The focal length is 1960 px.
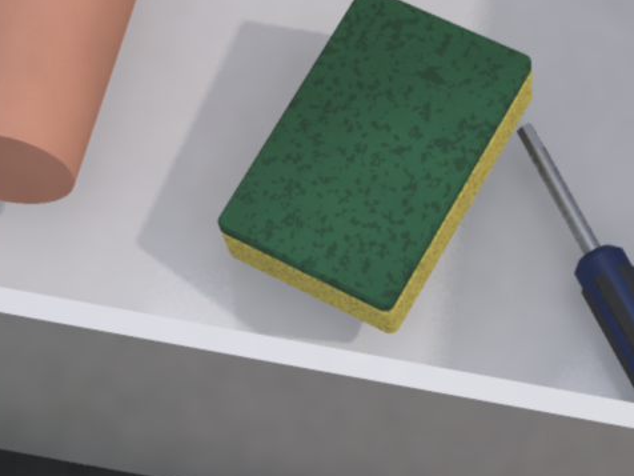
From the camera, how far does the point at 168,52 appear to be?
707 millimetres

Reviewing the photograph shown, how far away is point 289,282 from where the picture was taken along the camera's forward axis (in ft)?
2.181

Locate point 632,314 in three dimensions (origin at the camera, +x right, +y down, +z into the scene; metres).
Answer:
(0.106, 0.025, 0.664)

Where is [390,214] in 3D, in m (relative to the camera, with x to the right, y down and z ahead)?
(0.024, -0.008, 0.646)

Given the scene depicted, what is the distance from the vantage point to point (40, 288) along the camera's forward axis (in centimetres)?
66.3

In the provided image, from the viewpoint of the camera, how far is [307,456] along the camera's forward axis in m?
0.603

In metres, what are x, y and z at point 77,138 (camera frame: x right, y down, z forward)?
(-0.078, -0.033, 0.638)

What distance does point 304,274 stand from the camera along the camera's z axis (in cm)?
64.9

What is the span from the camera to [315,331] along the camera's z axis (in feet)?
2.193

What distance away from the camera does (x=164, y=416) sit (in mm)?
589

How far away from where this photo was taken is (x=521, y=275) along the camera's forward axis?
0.686 m

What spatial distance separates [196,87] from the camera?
2.304 feet
